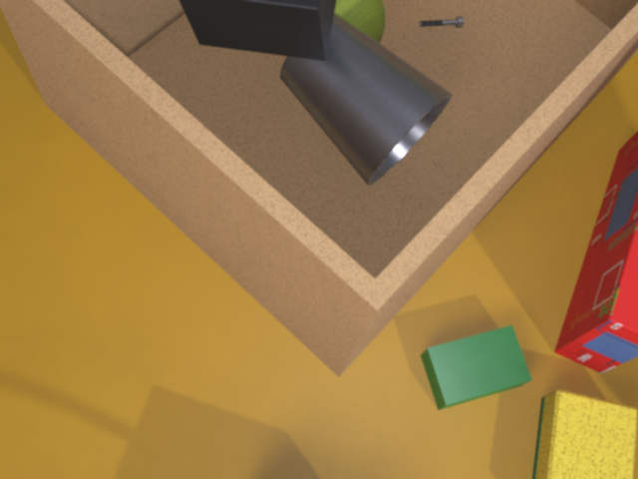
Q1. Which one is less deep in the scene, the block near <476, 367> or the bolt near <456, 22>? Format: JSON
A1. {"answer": "block"}

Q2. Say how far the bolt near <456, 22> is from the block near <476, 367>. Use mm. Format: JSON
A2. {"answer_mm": 294}

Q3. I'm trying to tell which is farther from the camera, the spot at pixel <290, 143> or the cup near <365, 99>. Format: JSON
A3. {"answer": "spot at pixel <290, 143>"}

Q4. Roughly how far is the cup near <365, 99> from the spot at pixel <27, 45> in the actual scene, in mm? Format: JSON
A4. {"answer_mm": 219}

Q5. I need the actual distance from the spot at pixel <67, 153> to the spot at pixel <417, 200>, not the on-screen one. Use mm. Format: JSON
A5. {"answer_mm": 263}

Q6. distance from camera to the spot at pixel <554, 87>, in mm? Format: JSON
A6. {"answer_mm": 633}

